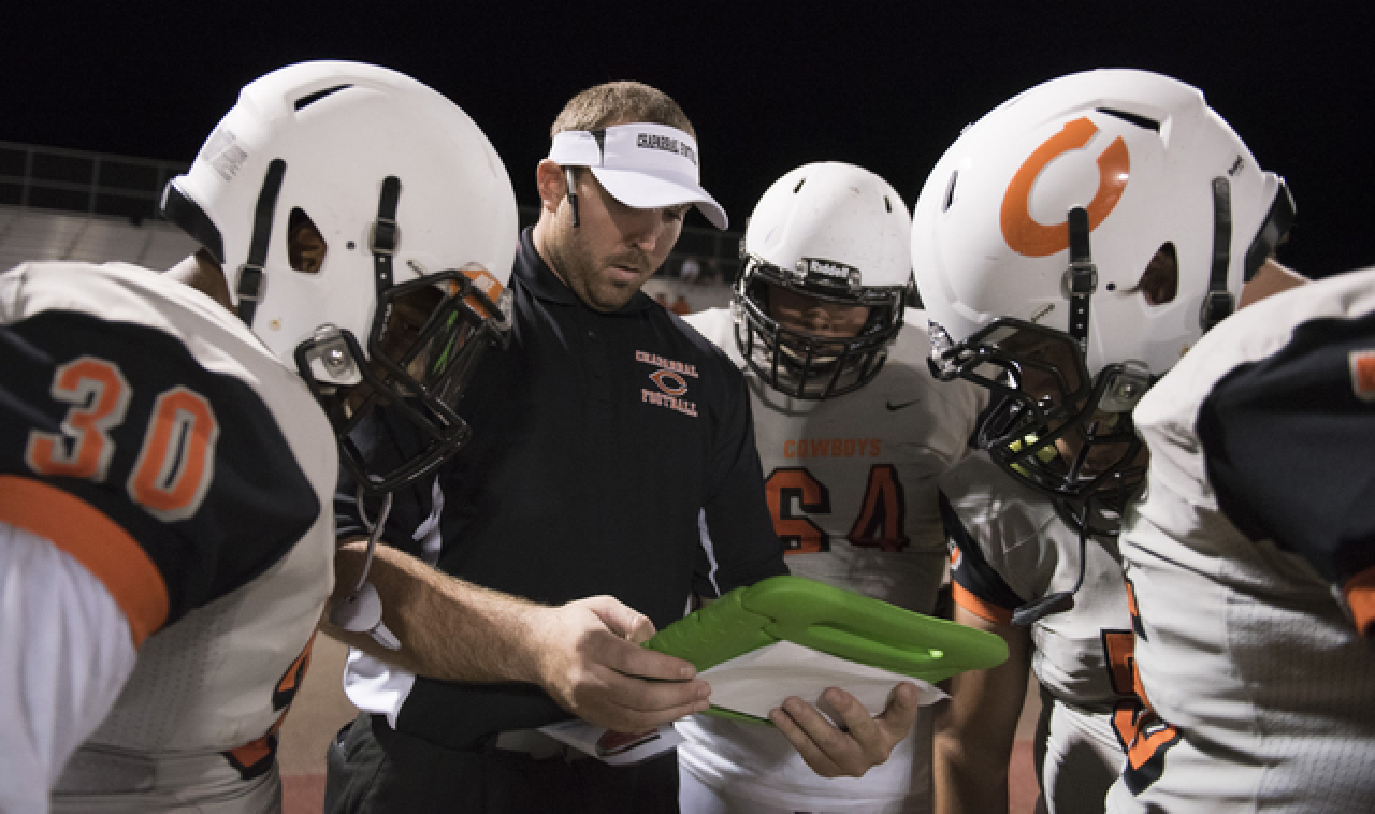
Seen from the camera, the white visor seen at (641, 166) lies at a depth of 110 cm.
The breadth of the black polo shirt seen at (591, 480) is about 47 cm.
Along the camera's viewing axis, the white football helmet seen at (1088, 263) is 91 cm out.
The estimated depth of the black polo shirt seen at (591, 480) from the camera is 101 cm.
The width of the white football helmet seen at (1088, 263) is 28 cm.
